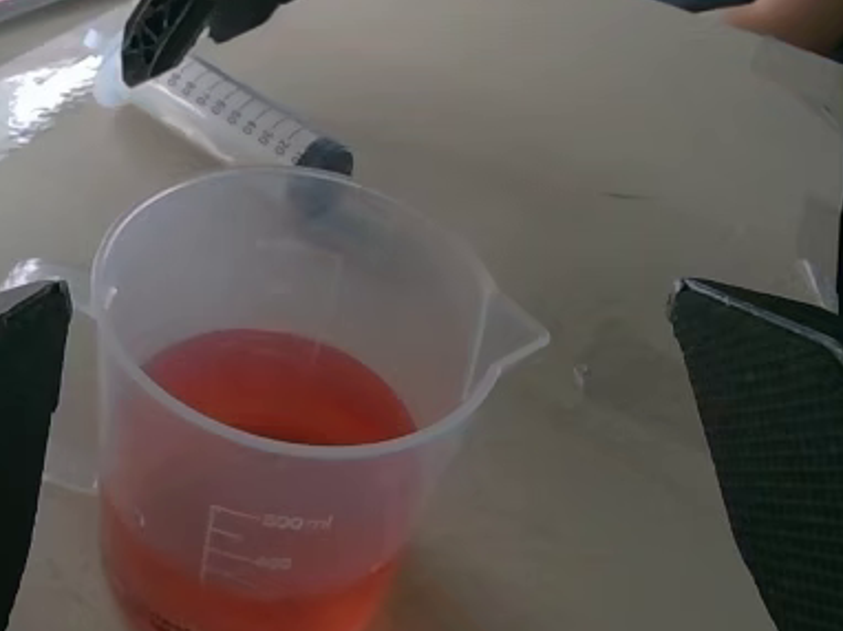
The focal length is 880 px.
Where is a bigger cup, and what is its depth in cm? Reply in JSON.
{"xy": [307, 340], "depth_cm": 24.2}
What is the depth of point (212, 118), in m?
0.394
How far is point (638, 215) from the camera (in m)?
0.412
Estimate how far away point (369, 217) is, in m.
0.223
